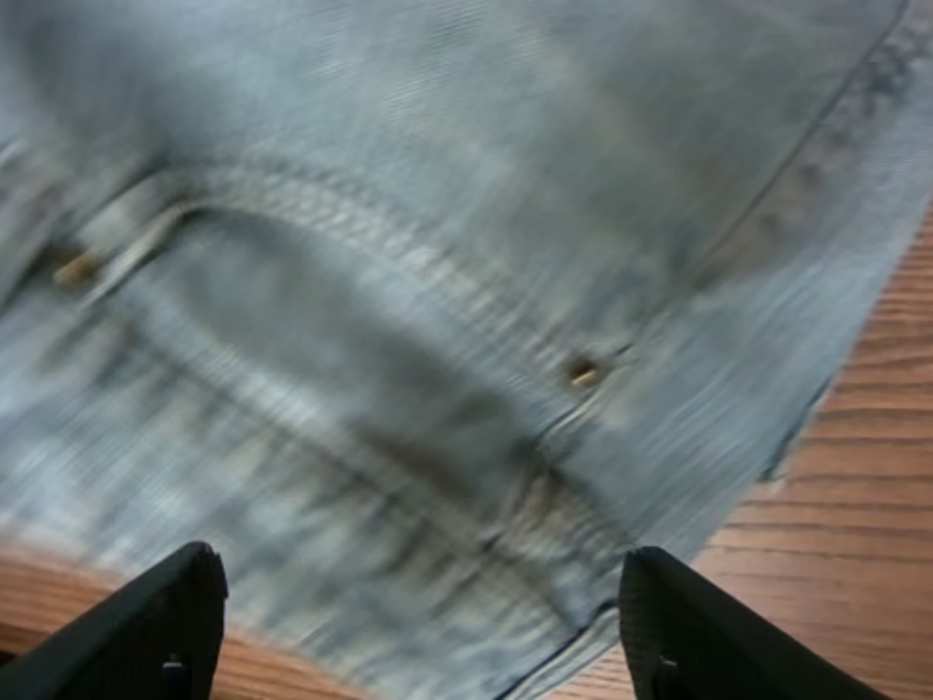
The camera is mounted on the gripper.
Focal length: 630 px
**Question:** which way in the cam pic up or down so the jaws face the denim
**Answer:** up

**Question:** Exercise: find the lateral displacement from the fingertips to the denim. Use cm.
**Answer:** 2.1 right

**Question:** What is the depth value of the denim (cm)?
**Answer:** 18.7

